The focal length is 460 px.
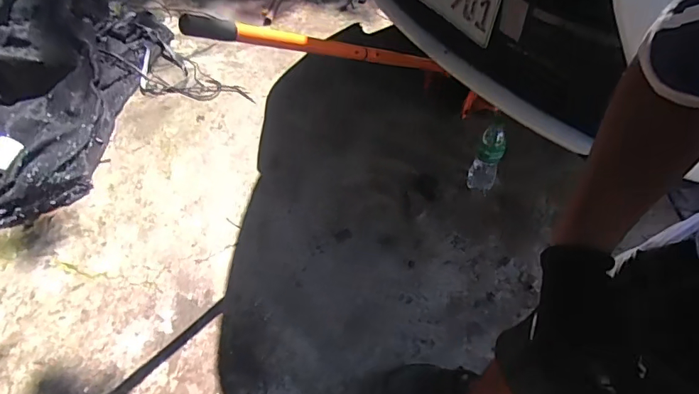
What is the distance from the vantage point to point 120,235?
1356mm

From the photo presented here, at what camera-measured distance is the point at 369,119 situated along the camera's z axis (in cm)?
164.2

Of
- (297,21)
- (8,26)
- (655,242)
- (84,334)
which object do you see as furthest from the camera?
(297,21)

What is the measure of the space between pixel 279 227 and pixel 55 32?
1.119 meters

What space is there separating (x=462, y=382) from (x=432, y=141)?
2.644 ft

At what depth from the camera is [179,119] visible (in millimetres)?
1654

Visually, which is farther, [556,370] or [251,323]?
[251,323]

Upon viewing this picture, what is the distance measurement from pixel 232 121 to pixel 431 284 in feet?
2.967

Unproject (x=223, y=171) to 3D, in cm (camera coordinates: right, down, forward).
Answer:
(-40.8, -8.2, 149.8)

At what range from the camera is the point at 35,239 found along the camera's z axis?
134.2cm

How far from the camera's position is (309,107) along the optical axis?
162.6 cm

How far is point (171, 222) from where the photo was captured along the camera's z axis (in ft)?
4.543

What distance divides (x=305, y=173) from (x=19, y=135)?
940 millimetres

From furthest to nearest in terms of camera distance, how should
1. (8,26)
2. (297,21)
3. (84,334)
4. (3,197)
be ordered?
(297,21)
(8,26)
(3,197)
(84,334)

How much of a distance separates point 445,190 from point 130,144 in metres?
1.075

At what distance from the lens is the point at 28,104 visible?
1.589 m

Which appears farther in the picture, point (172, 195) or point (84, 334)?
point (172, 195)

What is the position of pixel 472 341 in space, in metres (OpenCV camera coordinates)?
(0.308, 0.362, 1.157)

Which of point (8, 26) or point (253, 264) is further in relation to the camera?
point (8, 26)

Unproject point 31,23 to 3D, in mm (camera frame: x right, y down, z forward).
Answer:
(-1095, -596, 1594)

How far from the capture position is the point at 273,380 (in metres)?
1.116

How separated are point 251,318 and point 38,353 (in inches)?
20.90

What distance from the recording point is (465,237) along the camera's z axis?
1.329 meters
